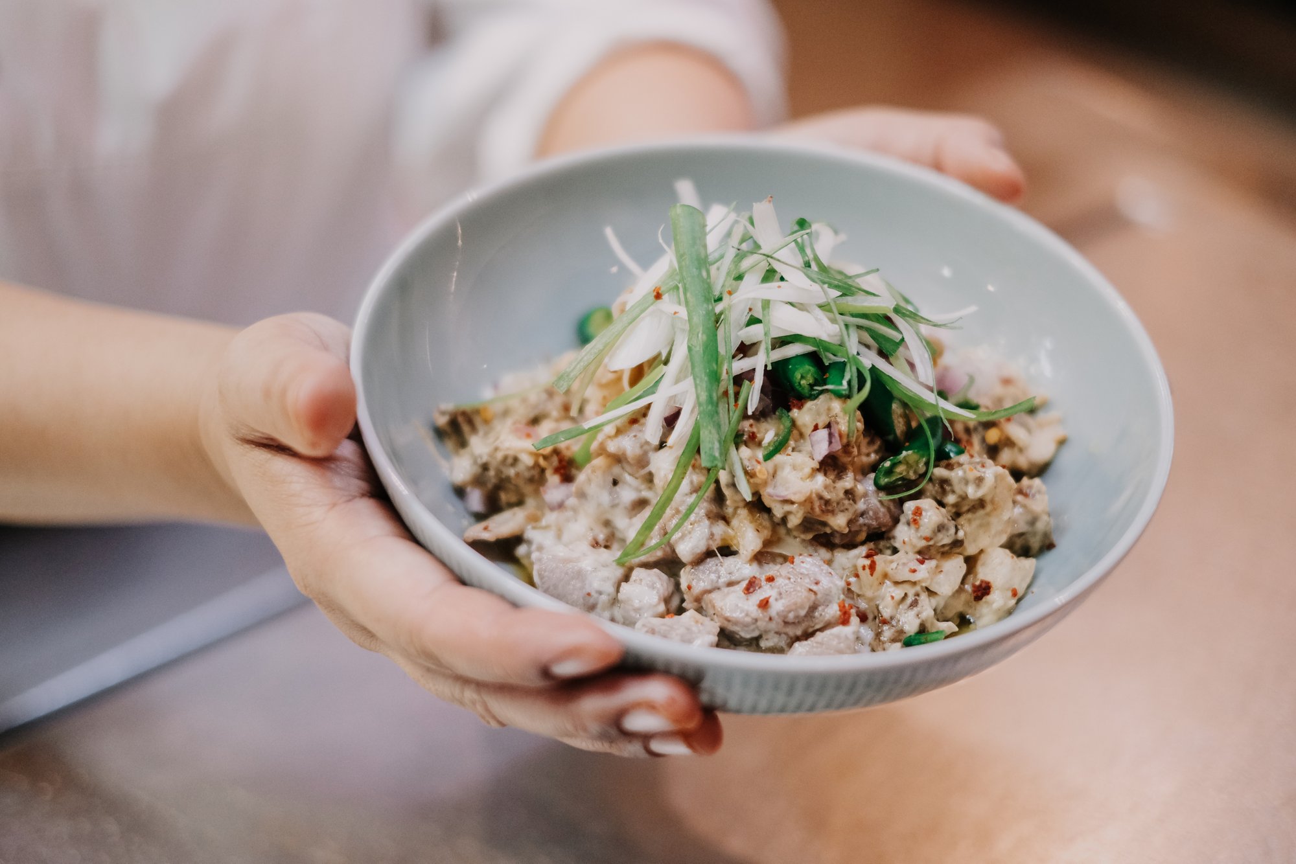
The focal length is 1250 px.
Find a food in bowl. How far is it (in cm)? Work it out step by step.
Pixel: (762, 452)
Edge pixels: (435, 421), (1042, 483)
Apparent size = sqrt((1042 - 435)^2 + (483 - 421)^2) = 610 px
Actual size ≈ 15.2 cm
Distance from the camera = focal length * actual size / apparent size = 1250 * 15.2 / 610 = 31.1 cm
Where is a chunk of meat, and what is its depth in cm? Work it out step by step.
Pixel: (764, 596)
Edge pixels: (684, 589), (837, 601)
Apparent size = sqrt((837 - 684)^2 + (601 - 589)^2) = 153 px
Actual size ≈ 3.6 cm
Distance from the camera = focal length * actual size / apparent size = 1250 * 3.6 / 153 = 29.4 cm
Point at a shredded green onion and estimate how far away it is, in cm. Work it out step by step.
Pixel: (698, 328)
Edge pixels: (685, 206), (717, 465)
Apparent size = sqrt((717 - 685)^2 + (465 - 206)^2) = 261 px
Actual size ≈ 6.4 cm
Distance from the camera = focal length * actual size / apparent size = 1250 * 6.4 / 261 = 30.7 cm
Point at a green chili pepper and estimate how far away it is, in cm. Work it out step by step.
Pixel: (916, 454)
Edge pixels: (873, 484), (943, 434)
Apparent size = sqrt((943 - 873)^2 + (484 - 434)^2) = 86 px
Actual size ≈ 2.2 cm
Distance from the camera = focal length * actual size / apparent size = 1250 * 2.2 / 86 = 32.0 cm
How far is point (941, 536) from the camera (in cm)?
30.4
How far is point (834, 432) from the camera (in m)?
0.304
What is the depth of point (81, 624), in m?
0.403
